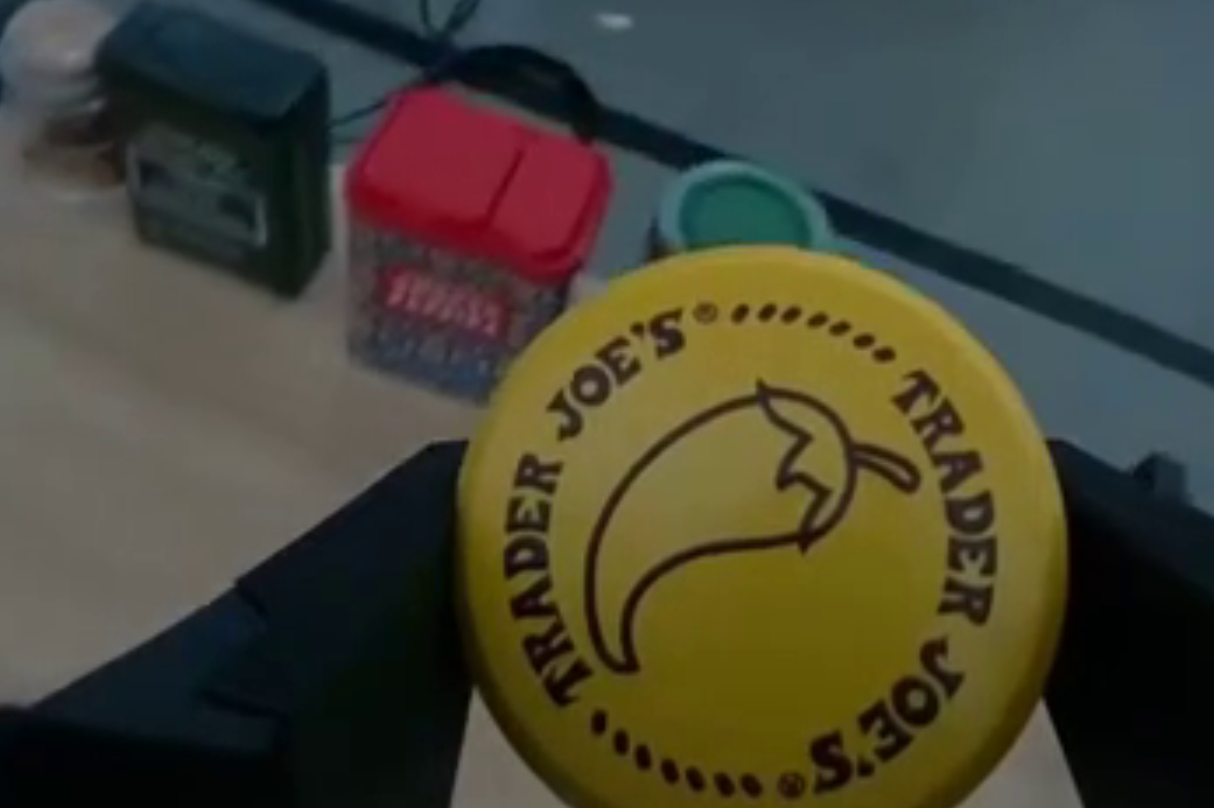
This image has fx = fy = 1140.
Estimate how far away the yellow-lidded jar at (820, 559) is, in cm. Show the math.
Actual size ≈ 4.4 cm
Edges: (460, 559), (1065, 559)
Apparent size = 1065 - 460 = 605 px
Distance from the camera = focal length · actual size / apparent size = 1140 · 4.4 / 605 = 8.3 cm
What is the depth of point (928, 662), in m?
0.079
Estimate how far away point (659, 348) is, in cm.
8.7
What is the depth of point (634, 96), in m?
1.785
